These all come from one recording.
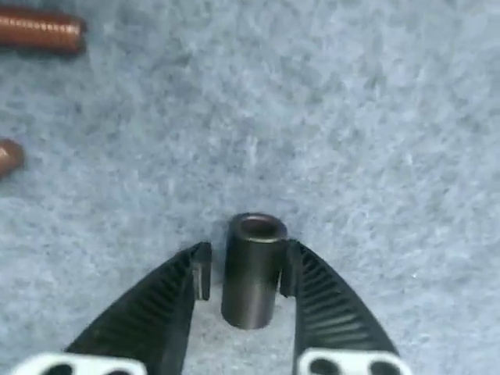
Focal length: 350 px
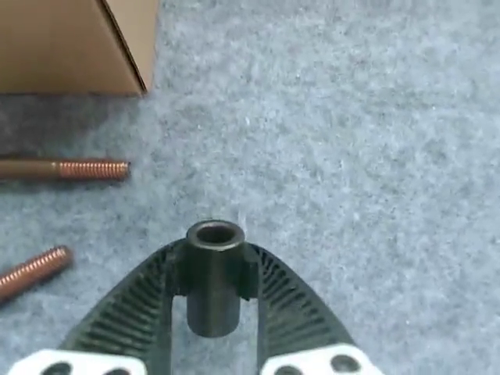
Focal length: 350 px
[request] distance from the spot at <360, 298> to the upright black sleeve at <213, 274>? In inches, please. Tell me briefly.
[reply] Approximately 2.5 inches.
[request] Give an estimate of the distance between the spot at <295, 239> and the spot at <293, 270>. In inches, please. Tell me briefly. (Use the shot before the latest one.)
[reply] Approximately 0.6 inches.
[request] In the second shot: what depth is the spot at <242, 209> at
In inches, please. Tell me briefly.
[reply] It's 5.7 inches away.
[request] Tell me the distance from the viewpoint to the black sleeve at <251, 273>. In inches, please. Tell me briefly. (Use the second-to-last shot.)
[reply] Roughly 4.1 inches from the viewpoint.
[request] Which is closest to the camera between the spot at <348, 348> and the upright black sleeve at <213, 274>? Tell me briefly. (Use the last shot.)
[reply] The spot at <348, 348> is the nearer one.
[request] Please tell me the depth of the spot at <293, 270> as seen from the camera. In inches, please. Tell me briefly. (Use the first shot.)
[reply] It's about 4.0 inches away.
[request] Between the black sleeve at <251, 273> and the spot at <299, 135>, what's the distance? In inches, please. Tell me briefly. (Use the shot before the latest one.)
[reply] They're about 1.7 inches apart.
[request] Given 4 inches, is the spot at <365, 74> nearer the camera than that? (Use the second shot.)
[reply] no
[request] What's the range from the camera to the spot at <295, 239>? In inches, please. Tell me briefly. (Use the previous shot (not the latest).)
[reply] Around 4.5 inches.
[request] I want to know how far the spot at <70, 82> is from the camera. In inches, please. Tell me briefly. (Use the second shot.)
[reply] It's 5.9 inches away.
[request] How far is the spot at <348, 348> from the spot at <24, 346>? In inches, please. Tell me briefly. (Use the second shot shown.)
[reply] Straight line: 4.7 inches.
